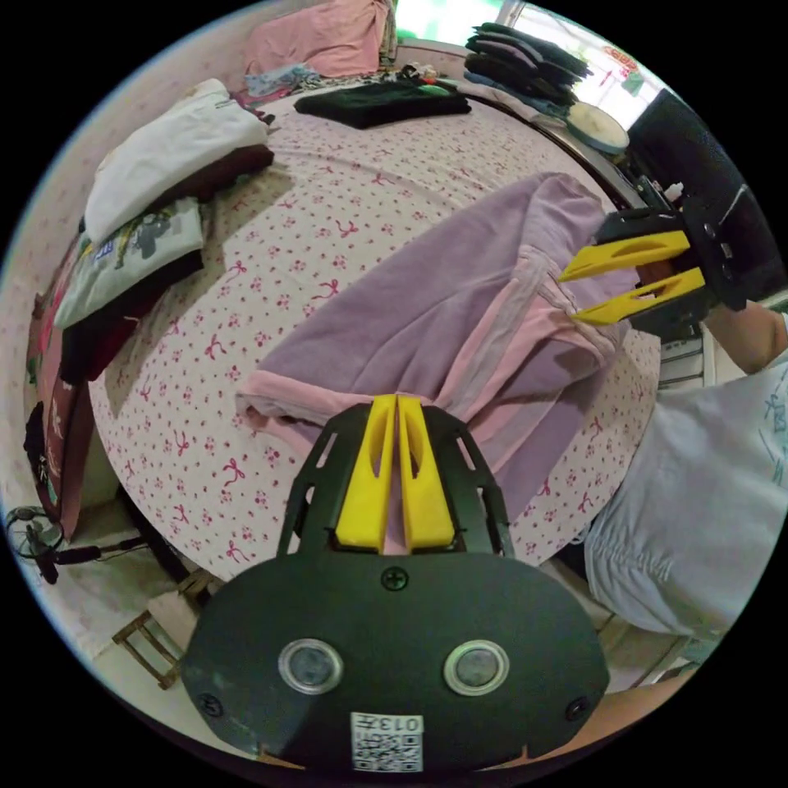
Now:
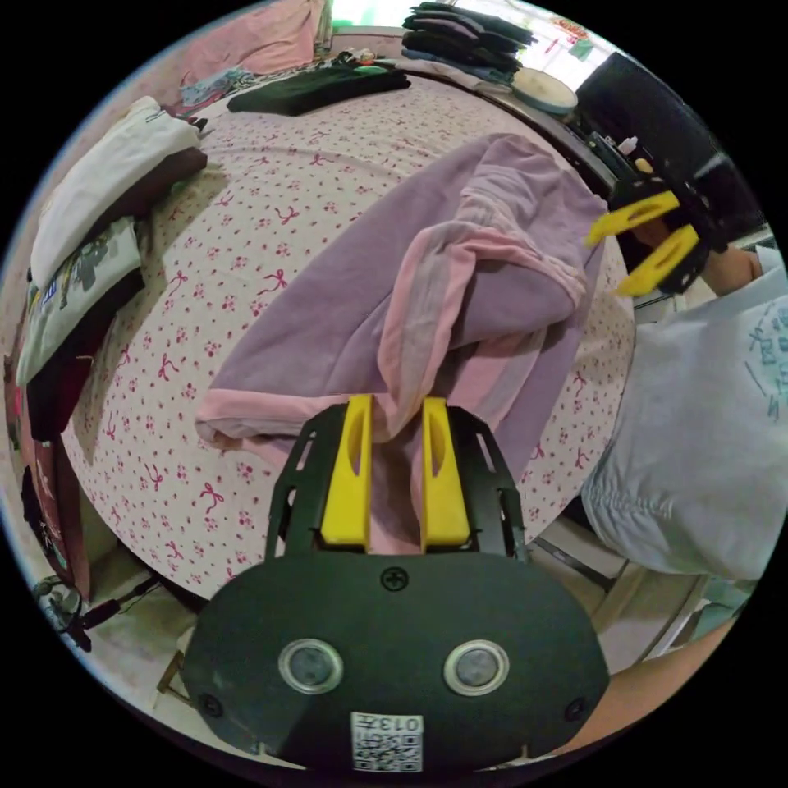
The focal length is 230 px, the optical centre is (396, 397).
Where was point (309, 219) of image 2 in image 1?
[366, 237]
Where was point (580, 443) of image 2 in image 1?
[587, 488]
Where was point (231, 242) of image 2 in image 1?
[292, 245]
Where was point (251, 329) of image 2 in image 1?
[300, 327]
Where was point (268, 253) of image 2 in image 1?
[326, 262]
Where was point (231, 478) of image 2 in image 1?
[257, 459]
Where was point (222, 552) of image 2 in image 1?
[230, 525]
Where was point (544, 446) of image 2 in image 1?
[551, 485]
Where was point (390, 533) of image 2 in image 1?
[392, 538]
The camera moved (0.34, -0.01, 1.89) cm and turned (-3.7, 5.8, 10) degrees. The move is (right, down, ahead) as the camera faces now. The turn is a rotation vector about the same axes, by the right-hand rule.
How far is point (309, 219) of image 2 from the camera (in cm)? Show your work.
Same point in image 1: (366, 237)
Lens distortion: too large to triangulate
Estimated depth ≈ 19.0 cm
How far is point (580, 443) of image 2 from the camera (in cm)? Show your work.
Same point in image 1: (587, 488)
Lens distortion: too large to triangulate
Estimated depth ≈ 23.2 cm
